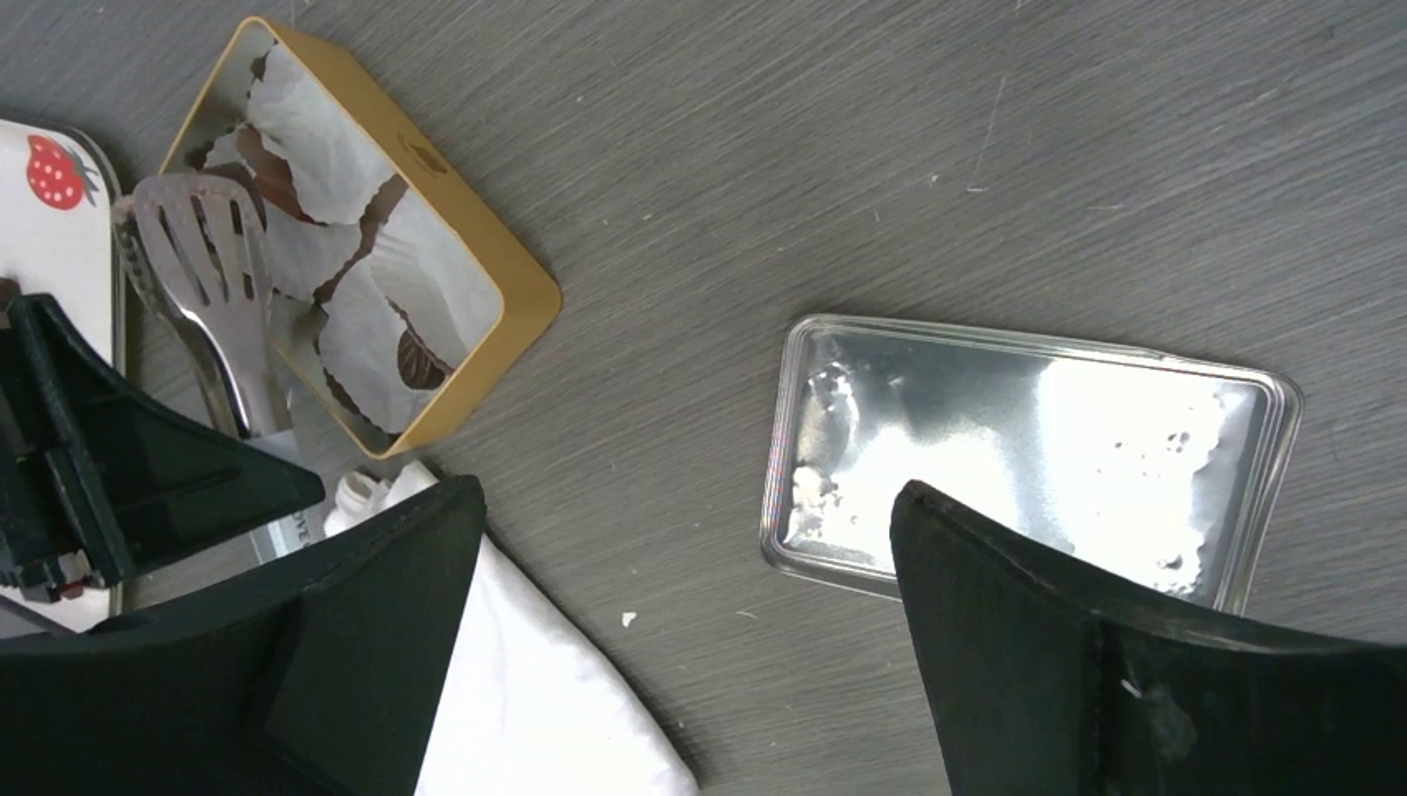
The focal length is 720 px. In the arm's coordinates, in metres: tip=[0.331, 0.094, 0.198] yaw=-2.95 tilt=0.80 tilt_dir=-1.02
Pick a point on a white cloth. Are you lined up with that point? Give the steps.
White cloth: pixel (545, 730)
Going straight down, the gripper lands at: (825, 393)
Gap right in the image ≈ -0.141 m
Gap up in the image ≈ -0.185 m
Image right, in the arm's axes = (cos(yaw), sin(yaw)) = (cos(-2.95), sin(-2.95)) = (-0.982, -0.190)
Image up, in the arm's axes = (-sin(yaw), cos(yaw)) = (0.190, -0.982)
Move = gap right · image right + gap up · image up = -0.141 · (-0.982, -0.190) + (-0.185) · (0.190, -0.982) = (0.103, 0.208) m
Goal = tip + move = (0.331, 0.094) + (0.103, 0.208) = (0.434, 0.302) m
Length of the move = √(0.103² + 0.208²) = 0.232 m
Lined up (within 0.02 m)? 0.232 ≥ 0.02, so no
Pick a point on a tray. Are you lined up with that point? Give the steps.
Tray: pixel (1110, 446)
Going straight down, the gripper lands at: (825, 393)
Gap right in the image ≈ 0.116 m
Gap up in the image ≈ -0.017 m
Image right, in the arm's axes = (cos(yaw), sin(yaw)) = (cos(-2.95), sin(-2.95)) = (-0.982, -0.190)
Image up, in the arm's axes = (-sin(yaw), cos(yaw)) = (0.190, -0.982)
Move = gap right · image right + gap up · image up = 0.116 · (-0.982, -0.190) + (-0.017) · (0.190, -0.982) = (-0.117, -0.005) m
Goal = tip + move = (0.331, 0.094) + (-0.117, -0.005) = (0.214, 0.089) m
Length of the move = √((-0.117)² + (-0.005)²) = 0.117 m
Lined up (within 0.02 m)? 0.117 ≥ 0.02, so no
